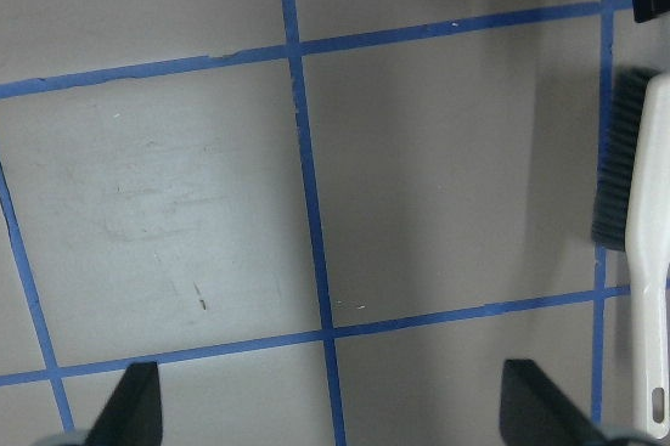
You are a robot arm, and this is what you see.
Q1. How much reach is still needed along the approach axis to get level with the brush? In mm, please.
A1. 278

Q2. Am I to the right of the brush, meaning I should slide left?
A2. No.

